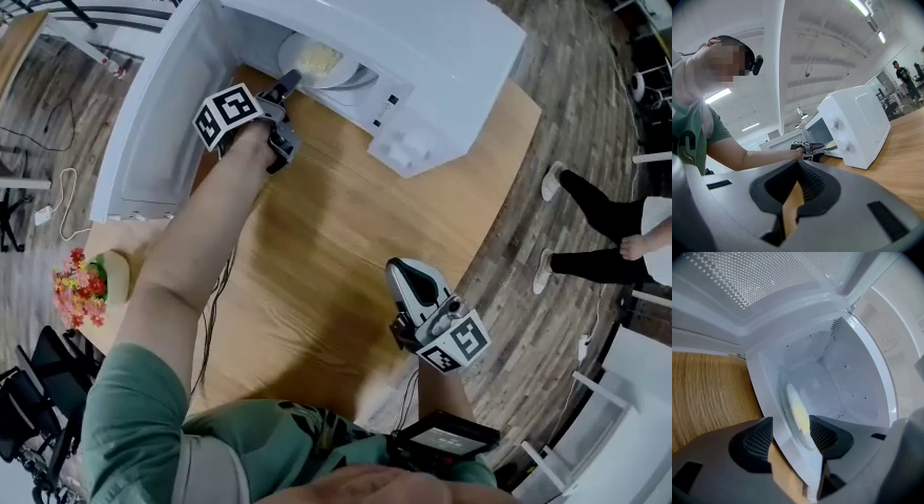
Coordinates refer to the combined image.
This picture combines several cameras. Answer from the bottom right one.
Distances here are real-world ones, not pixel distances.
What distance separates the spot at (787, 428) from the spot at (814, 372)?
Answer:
28 centimeters
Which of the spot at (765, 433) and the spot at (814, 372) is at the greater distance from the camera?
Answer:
The spot at (814, 372)
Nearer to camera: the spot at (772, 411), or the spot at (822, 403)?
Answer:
The spot at (772, 411)
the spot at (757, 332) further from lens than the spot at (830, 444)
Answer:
Yes
